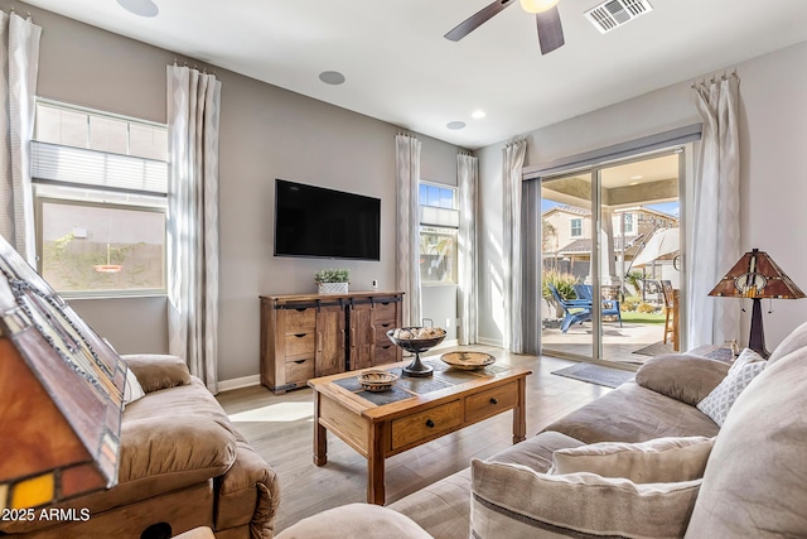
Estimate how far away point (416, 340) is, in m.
2.041
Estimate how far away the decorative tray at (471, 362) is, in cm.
229.1
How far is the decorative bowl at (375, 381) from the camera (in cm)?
189.6
